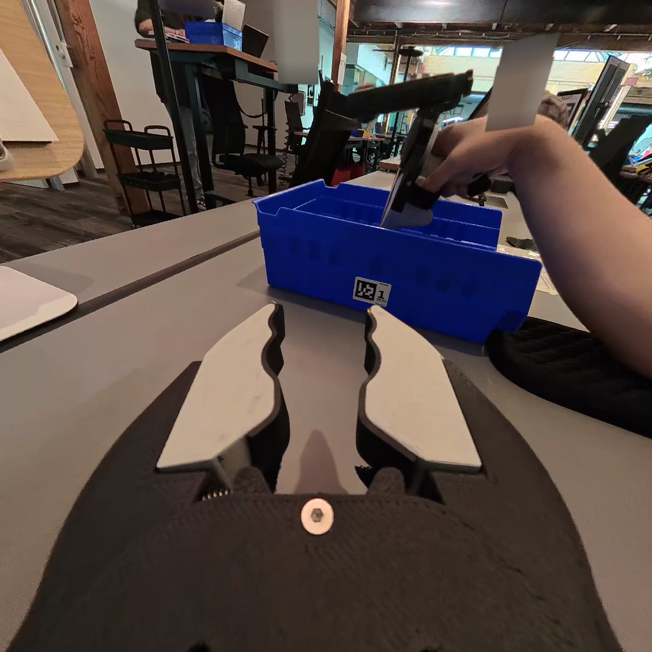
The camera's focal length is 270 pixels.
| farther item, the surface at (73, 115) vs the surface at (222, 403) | the surface at (73, 115) |
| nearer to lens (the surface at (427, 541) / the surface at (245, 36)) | the surface at (427, 541) |
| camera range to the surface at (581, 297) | 26.8 cm |
